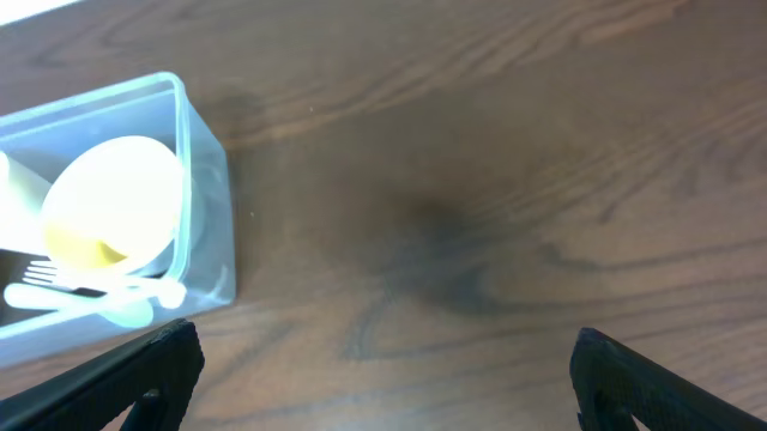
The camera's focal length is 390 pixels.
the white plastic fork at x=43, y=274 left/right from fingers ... Left 31.6 cm.
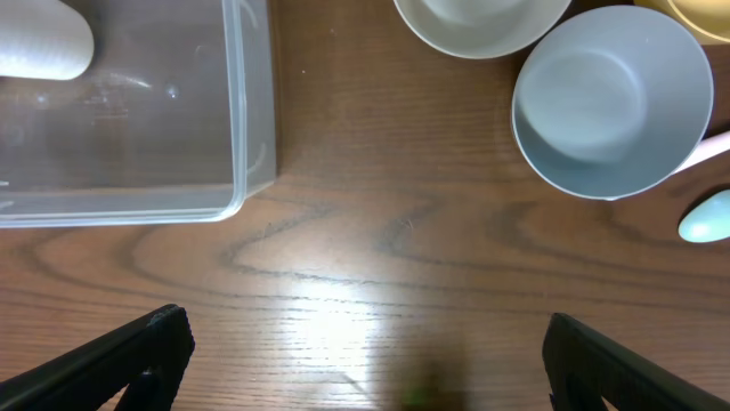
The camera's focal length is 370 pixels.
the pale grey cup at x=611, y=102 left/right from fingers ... Right 18.4 cm.
